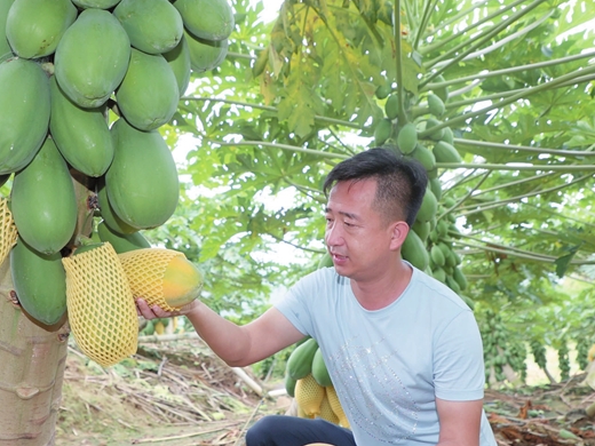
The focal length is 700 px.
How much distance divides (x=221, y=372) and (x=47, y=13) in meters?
6.12

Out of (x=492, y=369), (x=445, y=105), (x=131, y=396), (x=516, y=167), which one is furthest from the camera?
(x=492, y=369)

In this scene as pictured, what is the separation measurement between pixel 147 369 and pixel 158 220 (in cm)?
545

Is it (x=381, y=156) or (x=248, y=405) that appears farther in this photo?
(x=248, y=405)

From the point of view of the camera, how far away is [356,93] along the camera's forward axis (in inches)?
96.3

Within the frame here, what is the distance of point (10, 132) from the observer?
109 cm

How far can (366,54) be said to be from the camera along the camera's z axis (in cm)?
241

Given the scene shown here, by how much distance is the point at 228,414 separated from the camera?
18.6ft

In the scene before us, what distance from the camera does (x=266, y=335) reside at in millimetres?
2301

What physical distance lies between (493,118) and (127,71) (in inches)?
107

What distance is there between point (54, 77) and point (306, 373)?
184cm

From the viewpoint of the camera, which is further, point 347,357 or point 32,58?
point 347,357

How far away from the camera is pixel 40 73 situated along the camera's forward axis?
1.19 metres

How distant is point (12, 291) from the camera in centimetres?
125

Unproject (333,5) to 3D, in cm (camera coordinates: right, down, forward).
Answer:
(11, -69, 225)

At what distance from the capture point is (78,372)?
5.41m

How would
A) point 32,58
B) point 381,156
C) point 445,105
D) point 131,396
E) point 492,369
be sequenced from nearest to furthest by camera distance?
1. point 32,58
2. point 381,156
3. point 445,105
4. point 131,396
5. point 492,369

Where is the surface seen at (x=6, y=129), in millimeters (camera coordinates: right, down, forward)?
(-462, -148, 1085)

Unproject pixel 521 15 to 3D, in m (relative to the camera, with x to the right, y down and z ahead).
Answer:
(0.80, -0.75, 2.60)

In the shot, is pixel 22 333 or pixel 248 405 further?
pixel 248 405

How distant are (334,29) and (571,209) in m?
4.38

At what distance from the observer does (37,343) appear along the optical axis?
1.25 m

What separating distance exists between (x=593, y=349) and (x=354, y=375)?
4937 millimetres
